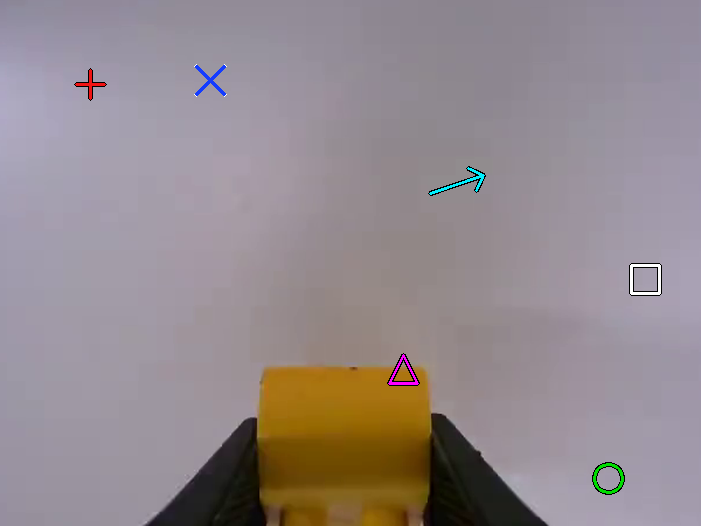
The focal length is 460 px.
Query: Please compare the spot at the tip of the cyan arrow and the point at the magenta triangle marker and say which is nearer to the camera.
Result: The point at the magenta triangle marker.
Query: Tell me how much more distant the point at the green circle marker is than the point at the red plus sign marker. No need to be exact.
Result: 0.03 m.
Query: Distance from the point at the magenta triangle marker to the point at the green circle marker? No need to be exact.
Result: 0.11 m.
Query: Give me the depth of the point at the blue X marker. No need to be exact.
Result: 0.12 m.
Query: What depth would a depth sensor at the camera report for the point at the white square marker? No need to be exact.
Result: 0.14 m.
